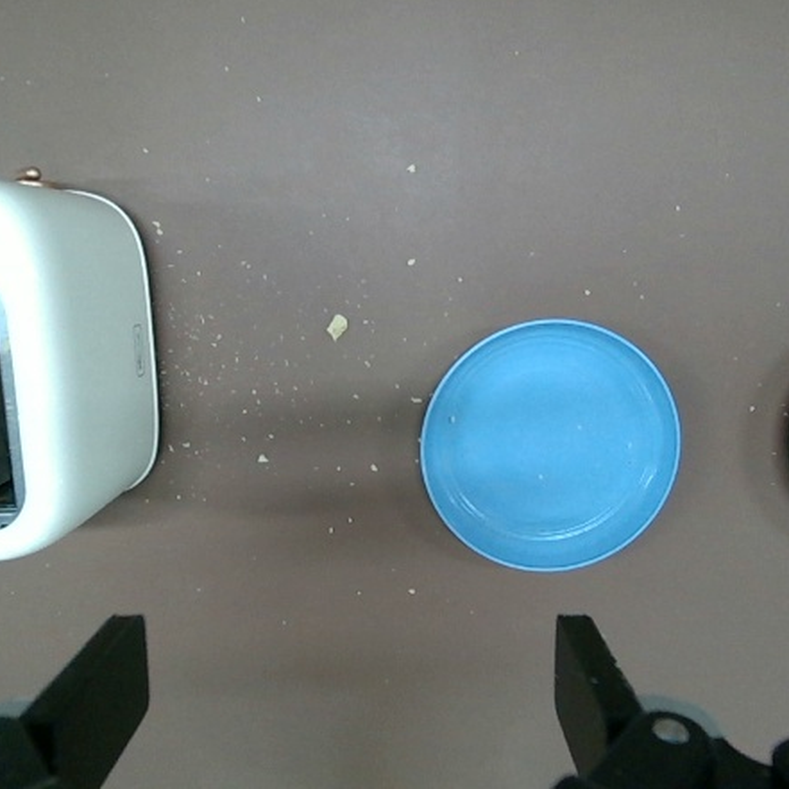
1. If you stood opposite the camera facing the lens, which side is the white toaster on, right or left?
Right.
2. Suppose the white toaster was the goal and the gripper had been traveling to the right as the camera sees it. Has it overshot or stopped short?
Overshot.
3. Trimming one side off the image so that the blue plate at column 548, row 444 is cut out, which side goes, the right or left?
Right.
4. To get the blue plate at column 548, row 444 out of the picture by the longest sideways route, do I slide it right or left?
Left.
